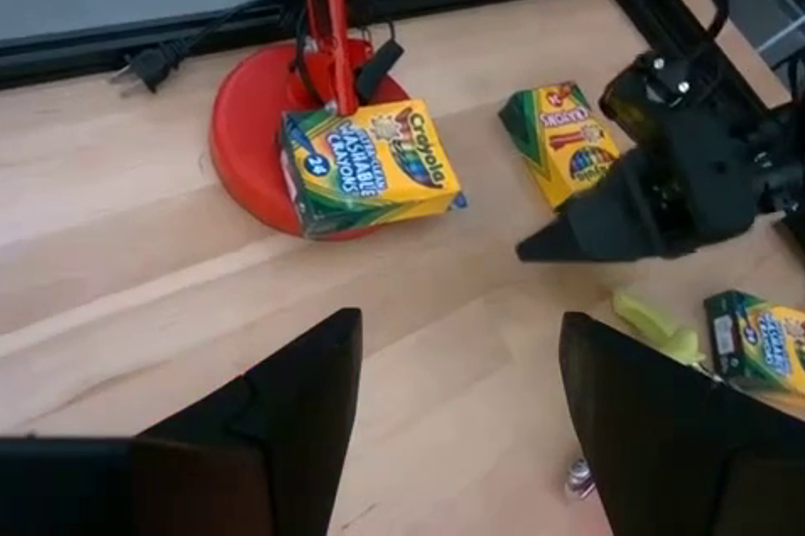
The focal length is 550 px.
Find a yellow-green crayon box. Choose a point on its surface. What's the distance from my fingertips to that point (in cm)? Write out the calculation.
Where the fingertips would meet: at (459, 333), depth ≈ 11.0 cm
Yellow-green crayon box: at (367, 167), depth ≈ 33.4 cm
Forward = object depth - fingertip depth = 33.4 - 11.0 = 22.4 cm
Right of the fingertips ≈ -3.5 cm
Down from the fingertips ≈ -6.2 cm
Total distance = √(forward² + right² + down²) = √(22.4² + (-3.5)² + (-6.2)²) = 23.5 cm
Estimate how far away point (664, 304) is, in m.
0.443
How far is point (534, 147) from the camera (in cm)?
44.4
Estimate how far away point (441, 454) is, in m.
0.327
